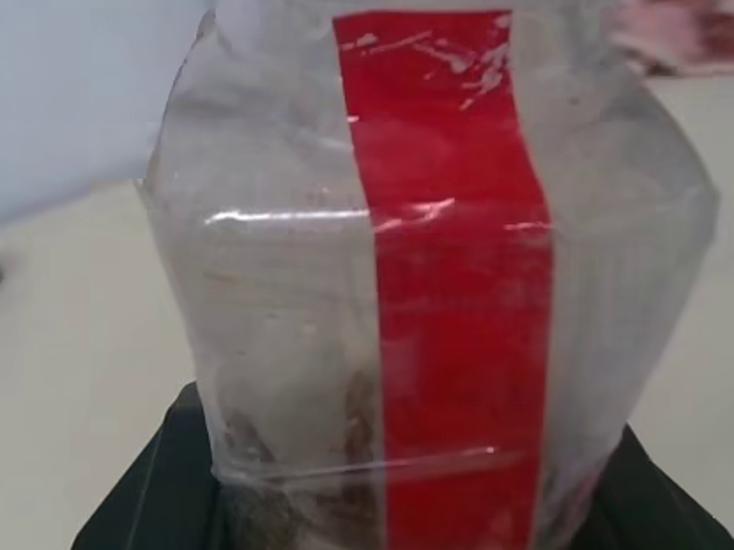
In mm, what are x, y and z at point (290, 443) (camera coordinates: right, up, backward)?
(-6, -14, -58)

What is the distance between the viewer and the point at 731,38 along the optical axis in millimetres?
503

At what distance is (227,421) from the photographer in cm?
6.0

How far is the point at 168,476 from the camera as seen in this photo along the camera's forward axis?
6.3 centimetres

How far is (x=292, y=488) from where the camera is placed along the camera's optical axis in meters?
0.06

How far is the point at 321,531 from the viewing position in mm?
59

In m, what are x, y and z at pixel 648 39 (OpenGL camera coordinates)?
(0.199, 0.167, -0.519)

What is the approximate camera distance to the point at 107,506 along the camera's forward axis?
61 mm

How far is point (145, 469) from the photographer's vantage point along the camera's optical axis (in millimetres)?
64

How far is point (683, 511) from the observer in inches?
2.54

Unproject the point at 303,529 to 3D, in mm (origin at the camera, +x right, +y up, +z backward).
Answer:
(-6, -22, -60)

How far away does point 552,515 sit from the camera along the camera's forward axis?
2.43 inches
